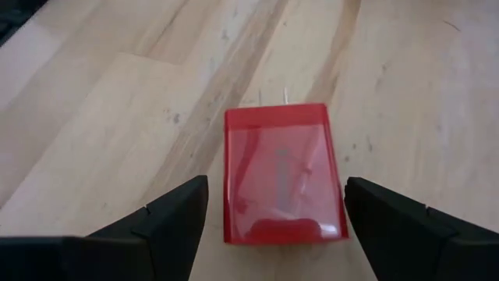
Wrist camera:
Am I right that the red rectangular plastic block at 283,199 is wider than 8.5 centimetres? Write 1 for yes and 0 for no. 0
